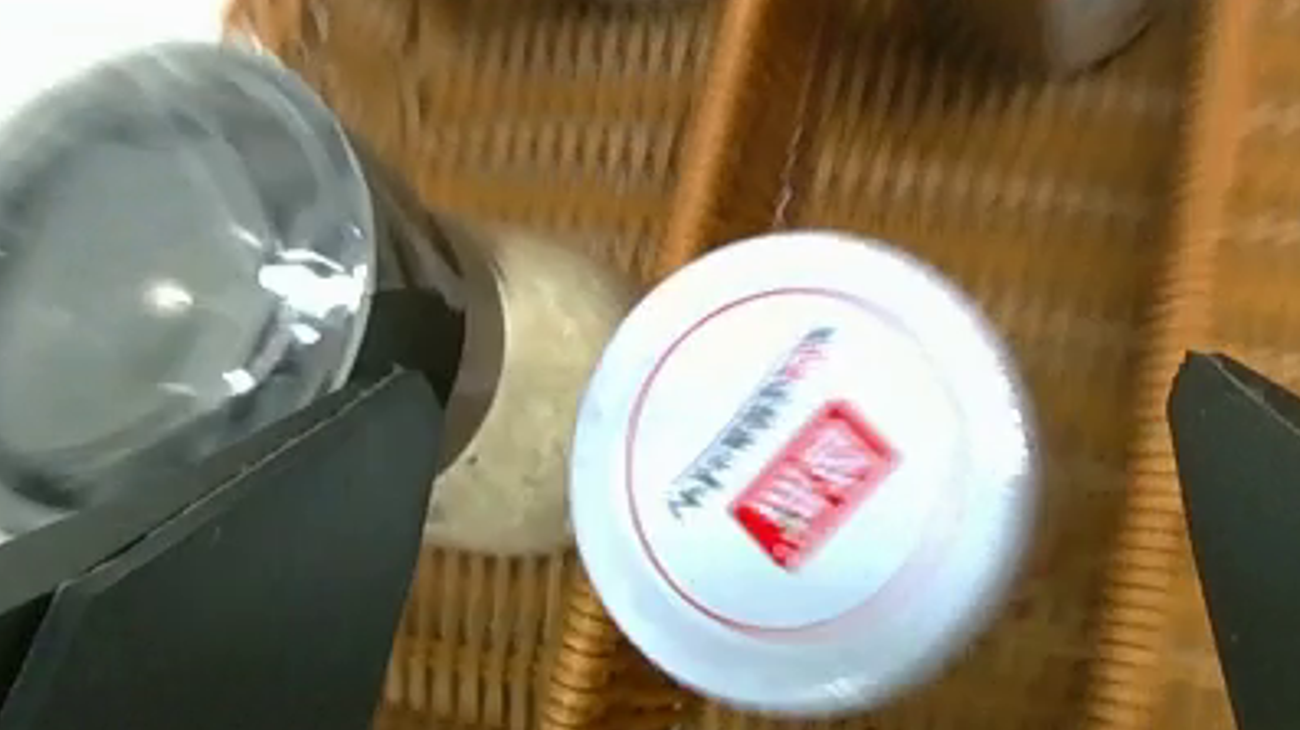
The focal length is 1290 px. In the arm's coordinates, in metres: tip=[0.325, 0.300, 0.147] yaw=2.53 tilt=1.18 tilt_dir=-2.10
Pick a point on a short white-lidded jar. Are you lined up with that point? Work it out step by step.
Short white-lidded jar: at (803, 469)
Where the gripper would land if lowered straight down: (835, 415)
Error right in the image ≈ -0.005 m
Error up in the image ≈ -0.007 m
Image right, in the arm's axes = (cos(yaw), sin(yaw)) = (cos(2.53), sin(2.53)) = (-0.819, 0.574)
Image up, in the arm's axes = (-sin(yaw), cos(yaw)) = (-0.574, -0.819)
Move = error right × image right + error up × image up = -0.005 × (-0.819, 0.574) + (-0.007) × (-0.574, -0.819) = (0.008, 0.003) m
Target = tip + move = (0.325, 0.300) + (0.008, 0.003) = (0.333, 0.303) m
Distance to move = √(0.008² + 0.003²) = 0.009 m
Lined up (within 0.02 m)? 0.009 < 0.02, so yes
